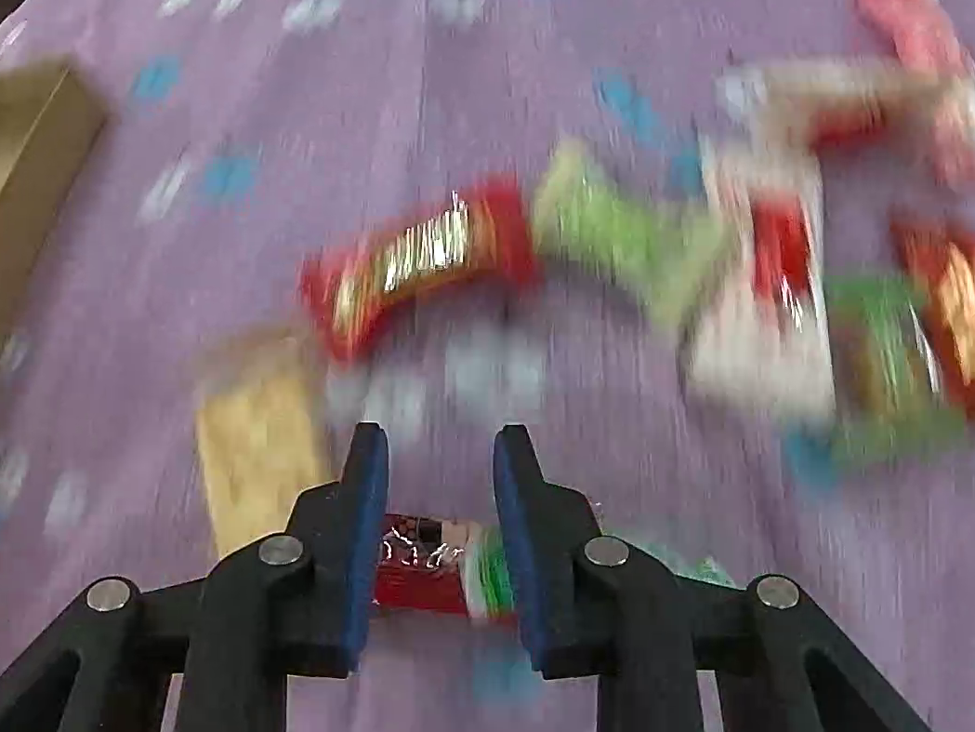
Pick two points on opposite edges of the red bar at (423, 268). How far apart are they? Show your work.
Actual span ≈ 6.5 cm
Endpoints: (312, 319), (528, 221)
Span in the image = √((528 - 312)² + (319 - 221)²) = 237 px
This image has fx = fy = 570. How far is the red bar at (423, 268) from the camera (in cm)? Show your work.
Distance = focal length · actual span / span in the image = 570 · 6.5 / 237 = 15.6 cm
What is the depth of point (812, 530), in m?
0.11
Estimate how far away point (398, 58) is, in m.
0.20
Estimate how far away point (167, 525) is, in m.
0.15
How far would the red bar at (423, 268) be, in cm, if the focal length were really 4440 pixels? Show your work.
Distance = focal length · actual span / span in the image = 4440 · 6.5 / 237 = 121.8 cm
